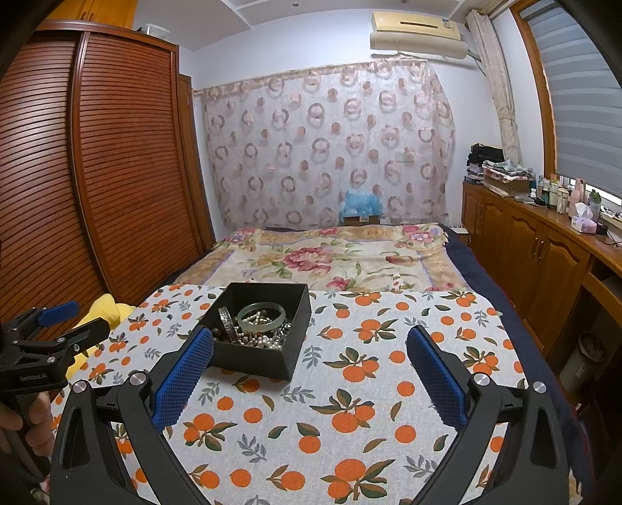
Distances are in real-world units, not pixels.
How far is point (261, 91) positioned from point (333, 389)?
7.615ft

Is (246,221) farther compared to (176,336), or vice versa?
(246,221)

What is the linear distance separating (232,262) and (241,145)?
1.371 m

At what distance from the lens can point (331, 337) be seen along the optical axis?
0.316 metres

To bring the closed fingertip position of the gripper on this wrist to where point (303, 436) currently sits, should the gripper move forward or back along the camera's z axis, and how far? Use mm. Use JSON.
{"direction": "forward", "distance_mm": 63}

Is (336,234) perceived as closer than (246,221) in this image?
Yes

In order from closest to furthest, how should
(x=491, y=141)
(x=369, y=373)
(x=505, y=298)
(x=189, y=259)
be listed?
1. (x=369, y=373)
2. (x=505, y=298)
3. (x=189, y=259)
4. (x=491, y=141)

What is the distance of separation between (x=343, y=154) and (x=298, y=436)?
6.849 ft

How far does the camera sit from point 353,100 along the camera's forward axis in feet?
5.545

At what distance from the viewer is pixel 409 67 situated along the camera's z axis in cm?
142.5

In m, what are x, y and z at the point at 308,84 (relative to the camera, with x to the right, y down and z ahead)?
(-0.012, -1.556, 1.675)

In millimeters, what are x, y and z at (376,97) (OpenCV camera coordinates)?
(572, -1406, 1635)

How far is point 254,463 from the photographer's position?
165mm

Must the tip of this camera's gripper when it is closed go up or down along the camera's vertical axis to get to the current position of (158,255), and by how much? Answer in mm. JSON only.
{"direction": "up", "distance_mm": 68}

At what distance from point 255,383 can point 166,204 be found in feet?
3.897

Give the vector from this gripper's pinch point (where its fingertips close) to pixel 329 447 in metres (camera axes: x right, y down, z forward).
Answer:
(0.018, 0.141, 0.050)

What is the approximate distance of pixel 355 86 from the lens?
5.328 ft

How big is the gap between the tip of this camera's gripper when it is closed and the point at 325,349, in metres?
0.188

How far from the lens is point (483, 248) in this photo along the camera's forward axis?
5.032 ft

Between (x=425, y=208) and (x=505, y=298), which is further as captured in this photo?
(x=425, y=208)

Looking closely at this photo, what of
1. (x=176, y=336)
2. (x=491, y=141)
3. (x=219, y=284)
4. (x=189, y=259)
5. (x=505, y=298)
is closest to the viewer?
(x=176, y=336)

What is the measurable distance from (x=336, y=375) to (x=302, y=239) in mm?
1221

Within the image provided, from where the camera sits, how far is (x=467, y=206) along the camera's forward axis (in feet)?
5.830

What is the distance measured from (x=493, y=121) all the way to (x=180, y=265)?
108.50 inches

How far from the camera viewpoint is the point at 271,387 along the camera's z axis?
0.252 m

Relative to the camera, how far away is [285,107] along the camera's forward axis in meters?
1.799

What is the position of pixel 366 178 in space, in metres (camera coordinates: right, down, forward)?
(0.501, -0.737, 1.999)
